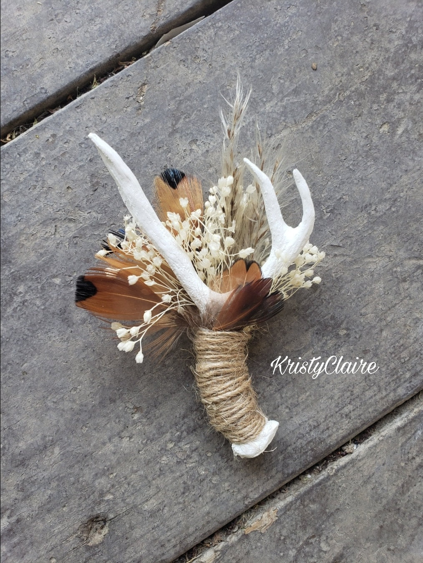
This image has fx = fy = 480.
What's the grasp width for the boutonniere at (205,272) in centimeters? Round it. Answer in JSON.
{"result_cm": 8}
how long the jute twine wrap at (227,383) is in centimeters? Round it. Answer in JSON.
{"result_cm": 4}
How long is the white resin antler at (183,263) physically in centimeters? Round it. Answer in JSON.
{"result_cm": 11}
how long is the thing, the boutonniere at (205,272)
Use centimeters. Round it. Answer in JSON.
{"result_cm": 12}
Actual length of the antler tine at (152,224), please. Use centimeters. Round it. Answer in JSON.
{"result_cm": 7}
Please report the distance between the lens and the orange feather with black tip at (114,295). Use centimeters. Round it. Answer in JSON.
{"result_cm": 16}
